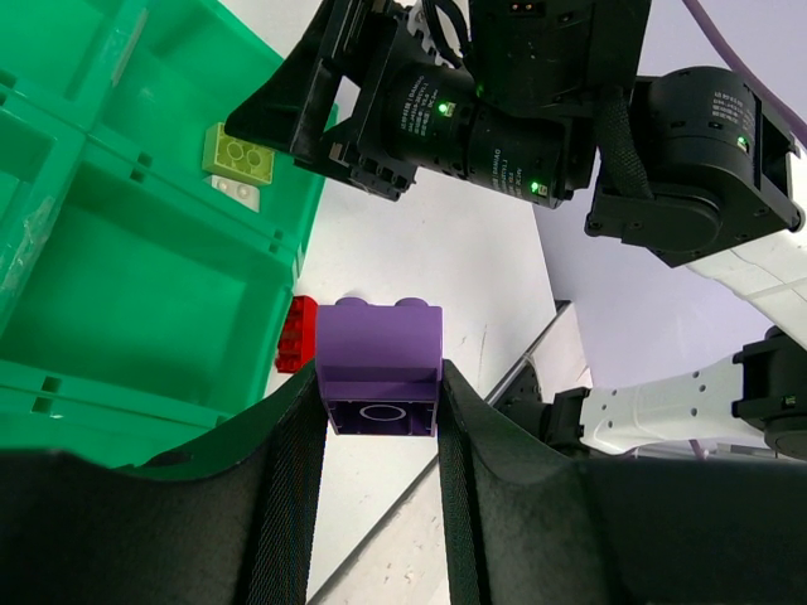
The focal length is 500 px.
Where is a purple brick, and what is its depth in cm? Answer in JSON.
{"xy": [380, 357], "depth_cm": 12.0}
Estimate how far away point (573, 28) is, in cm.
17.9
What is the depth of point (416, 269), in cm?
55.4
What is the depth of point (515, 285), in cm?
72.9
